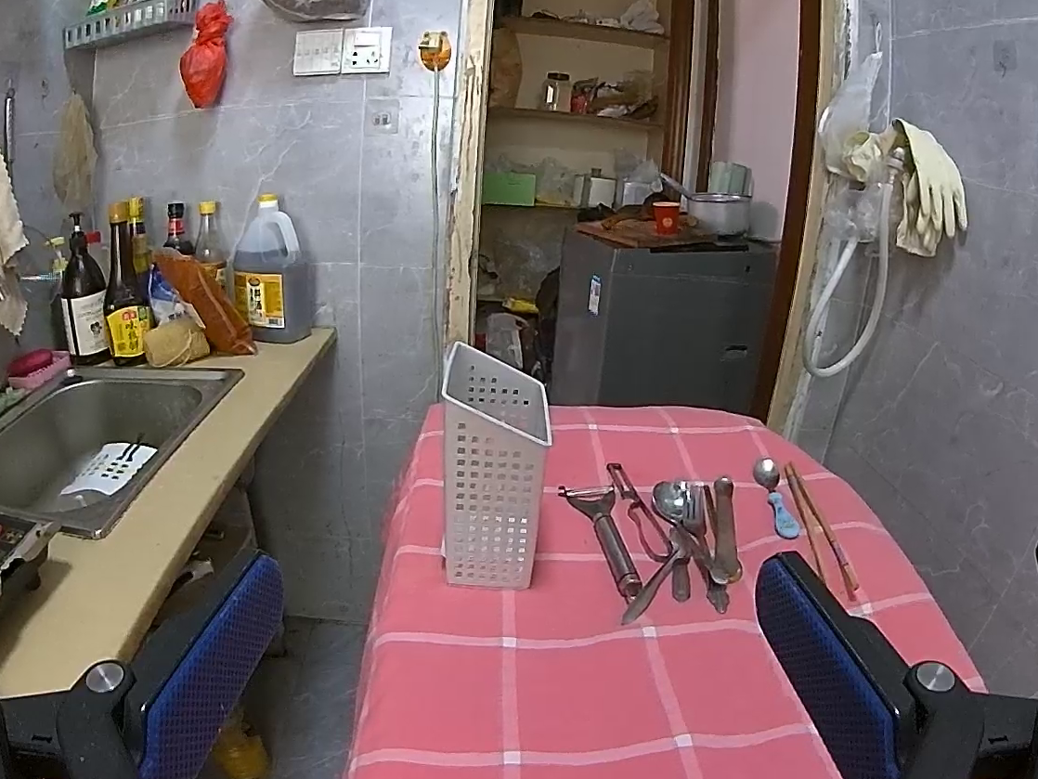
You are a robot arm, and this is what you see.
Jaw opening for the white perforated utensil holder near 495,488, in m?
About 0.071 m.
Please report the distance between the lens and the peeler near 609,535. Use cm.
About 50.0 cm.
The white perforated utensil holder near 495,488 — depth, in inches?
About 15.9 in.
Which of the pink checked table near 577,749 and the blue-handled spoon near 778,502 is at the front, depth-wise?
The pink checked table.
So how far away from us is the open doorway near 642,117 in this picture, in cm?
About 206.5 cm.
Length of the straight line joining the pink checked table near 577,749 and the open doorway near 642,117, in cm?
About 225.1 cm.
